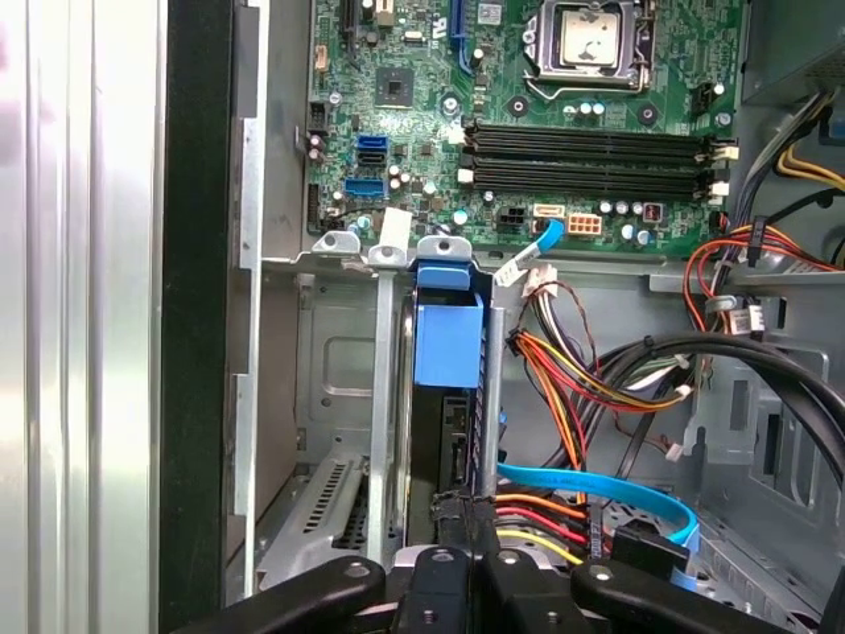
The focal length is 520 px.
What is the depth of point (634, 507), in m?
0.20
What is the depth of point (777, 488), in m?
0.26
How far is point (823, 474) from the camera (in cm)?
22.2
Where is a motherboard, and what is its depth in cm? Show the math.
Position in the image: (489, 118)
Edges: (308, 118), (731, 128)
Size in the image = sqrt((731 - 308)^2 + (128 - 118)^2) = 423 px
Actual size: about 24.3 cm
Distance from the camera = focal length * actual size / size in the image = 520 * 24.3 / 423 = 29.9 cm
